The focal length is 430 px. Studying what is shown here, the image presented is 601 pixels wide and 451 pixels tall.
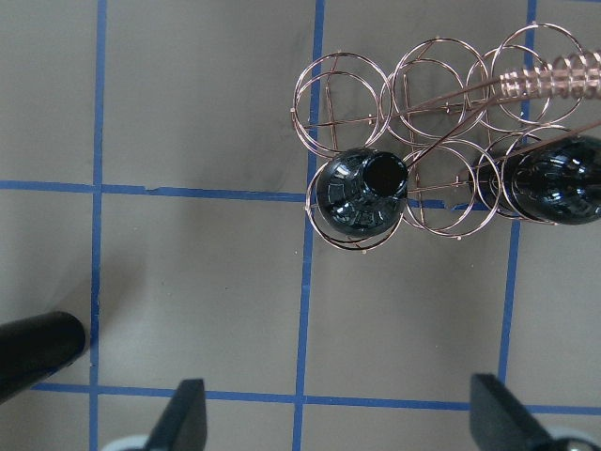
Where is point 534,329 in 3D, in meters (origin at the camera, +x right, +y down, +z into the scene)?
(0.268, 0.125, 0.508)

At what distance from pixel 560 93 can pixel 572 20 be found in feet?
1.32

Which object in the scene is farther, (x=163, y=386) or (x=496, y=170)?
(x=163, y=386)

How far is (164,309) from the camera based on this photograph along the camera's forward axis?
1.660 feet

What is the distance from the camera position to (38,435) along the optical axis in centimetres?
51.8

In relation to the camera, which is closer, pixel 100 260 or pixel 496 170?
pixel 496 170

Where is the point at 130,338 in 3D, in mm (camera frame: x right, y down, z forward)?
(-207, 136, 509)

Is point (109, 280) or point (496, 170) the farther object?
point (109, 280)

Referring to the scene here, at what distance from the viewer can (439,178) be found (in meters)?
0.49

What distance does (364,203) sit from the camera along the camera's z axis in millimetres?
305

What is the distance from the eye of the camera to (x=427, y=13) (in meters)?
0.48

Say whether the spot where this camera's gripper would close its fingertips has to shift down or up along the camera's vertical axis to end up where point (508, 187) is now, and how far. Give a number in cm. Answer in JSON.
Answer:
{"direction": "up", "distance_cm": 9.1}

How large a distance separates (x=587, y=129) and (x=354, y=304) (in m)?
0.32

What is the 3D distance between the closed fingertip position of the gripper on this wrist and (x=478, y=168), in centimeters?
33.9

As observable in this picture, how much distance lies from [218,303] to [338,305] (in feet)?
0.46

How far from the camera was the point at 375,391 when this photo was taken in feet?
1.69

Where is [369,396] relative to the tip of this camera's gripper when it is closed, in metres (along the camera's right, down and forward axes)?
(0.064, 0.145, 0.354)

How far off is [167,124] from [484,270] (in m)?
0.40

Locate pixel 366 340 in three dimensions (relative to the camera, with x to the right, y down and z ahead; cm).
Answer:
(7.1, 13.8, 50.9)

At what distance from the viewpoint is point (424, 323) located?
0.51 m

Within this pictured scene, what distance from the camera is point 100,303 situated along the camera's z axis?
1.659ft

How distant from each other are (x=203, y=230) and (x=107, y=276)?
0.408 ft

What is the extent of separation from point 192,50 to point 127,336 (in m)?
0.34

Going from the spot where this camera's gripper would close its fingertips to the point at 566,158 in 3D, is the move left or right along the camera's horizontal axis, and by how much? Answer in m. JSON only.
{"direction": "right", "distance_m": 0.189}

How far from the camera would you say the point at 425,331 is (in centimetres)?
50.8
